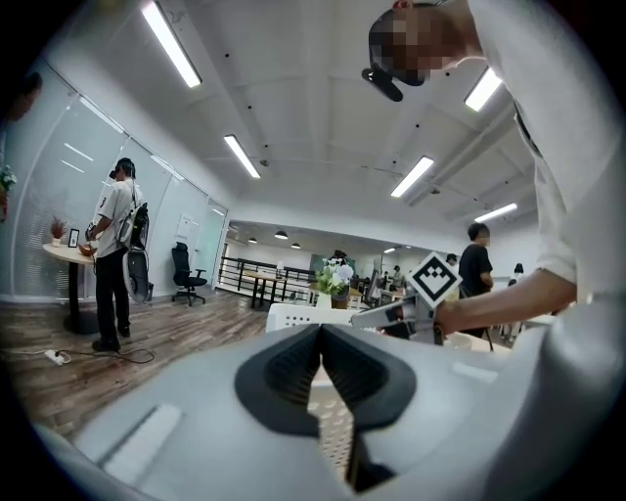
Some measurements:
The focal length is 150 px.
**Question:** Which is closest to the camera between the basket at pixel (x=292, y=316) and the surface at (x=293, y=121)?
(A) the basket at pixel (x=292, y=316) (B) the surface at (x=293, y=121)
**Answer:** (A)

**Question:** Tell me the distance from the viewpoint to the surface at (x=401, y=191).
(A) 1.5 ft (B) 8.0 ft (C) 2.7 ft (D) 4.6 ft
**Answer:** (B)

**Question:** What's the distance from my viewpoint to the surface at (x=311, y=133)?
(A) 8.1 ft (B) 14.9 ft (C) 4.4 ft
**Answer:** (A)

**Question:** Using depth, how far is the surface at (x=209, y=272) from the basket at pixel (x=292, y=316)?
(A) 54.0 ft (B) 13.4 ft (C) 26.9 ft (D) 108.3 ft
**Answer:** (B)

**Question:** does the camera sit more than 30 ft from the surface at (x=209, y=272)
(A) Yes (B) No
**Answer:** (B)

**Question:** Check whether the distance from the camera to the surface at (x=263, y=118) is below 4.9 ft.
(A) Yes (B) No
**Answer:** (B)

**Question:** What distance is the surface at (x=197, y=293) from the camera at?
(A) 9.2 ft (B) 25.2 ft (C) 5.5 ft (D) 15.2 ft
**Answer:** (A)

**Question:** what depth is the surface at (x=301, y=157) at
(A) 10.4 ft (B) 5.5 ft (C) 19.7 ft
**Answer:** (A)

